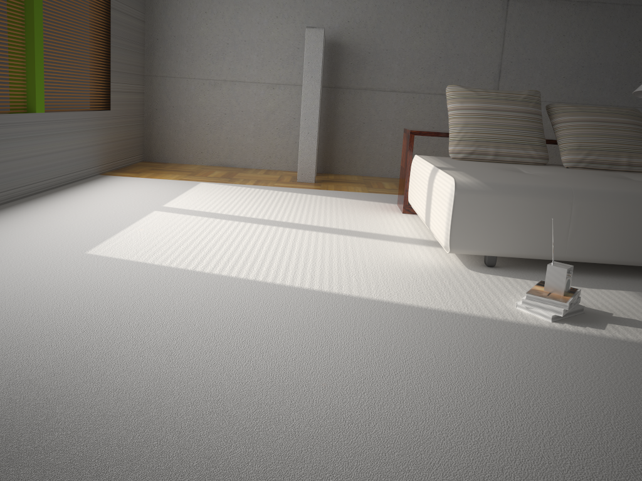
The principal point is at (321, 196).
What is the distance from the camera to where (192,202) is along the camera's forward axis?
465cm

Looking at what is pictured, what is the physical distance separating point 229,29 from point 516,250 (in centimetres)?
494

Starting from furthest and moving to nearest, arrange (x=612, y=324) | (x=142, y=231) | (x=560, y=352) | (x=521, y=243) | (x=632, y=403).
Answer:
(x=142, y=231) → (x=521, y=243) → (x=612, y=324) → (x=560, y=352) → (x=632, y=403)

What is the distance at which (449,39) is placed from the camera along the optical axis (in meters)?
6.84

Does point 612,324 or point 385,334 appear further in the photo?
point 612,324

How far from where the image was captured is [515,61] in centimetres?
687

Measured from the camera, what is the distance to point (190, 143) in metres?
7.12

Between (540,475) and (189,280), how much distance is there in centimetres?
180

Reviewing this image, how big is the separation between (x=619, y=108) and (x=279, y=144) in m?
3.92

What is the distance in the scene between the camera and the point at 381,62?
6.90 meters

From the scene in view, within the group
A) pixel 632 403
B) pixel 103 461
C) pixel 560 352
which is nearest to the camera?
pixel 103 461

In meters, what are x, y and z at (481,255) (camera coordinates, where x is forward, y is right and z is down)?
(3.54, 1.02, 0.38)

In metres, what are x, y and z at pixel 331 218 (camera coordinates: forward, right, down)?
(4.39, 0.08, 0.17)

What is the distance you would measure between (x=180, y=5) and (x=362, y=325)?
5.71 meters

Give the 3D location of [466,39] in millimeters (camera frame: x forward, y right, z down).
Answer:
(6836, 1798, -1932)

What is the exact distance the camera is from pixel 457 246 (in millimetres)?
3181

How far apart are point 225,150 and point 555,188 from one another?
4756 mm

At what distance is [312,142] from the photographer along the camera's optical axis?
20.1ft

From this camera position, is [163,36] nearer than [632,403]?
No

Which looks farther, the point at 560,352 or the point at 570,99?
the point at 570,99

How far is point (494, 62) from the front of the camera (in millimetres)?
6877

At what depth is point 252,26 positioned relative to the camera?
270 inches

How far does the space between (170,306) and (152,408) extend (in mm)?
798
